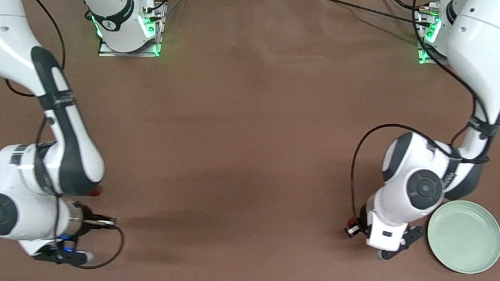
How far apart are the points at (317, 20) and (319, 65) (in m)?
0.161
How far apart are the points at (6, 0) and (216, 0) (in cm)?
80.5
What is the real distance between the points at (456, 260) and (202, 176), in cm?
72.9
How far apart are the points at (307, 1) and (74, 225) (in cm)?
98.3
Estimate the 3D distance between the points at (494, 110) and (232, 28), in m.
0.882
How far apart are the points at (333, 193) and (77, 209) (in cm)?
63.5
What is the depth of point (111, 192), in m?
1.112
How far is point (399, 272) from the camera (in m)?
1.036
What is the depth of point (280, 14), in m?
1.299
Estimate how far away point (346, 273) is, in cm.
103.9
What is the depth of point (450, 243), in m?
1.057
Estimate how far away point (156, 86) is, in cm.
122.2
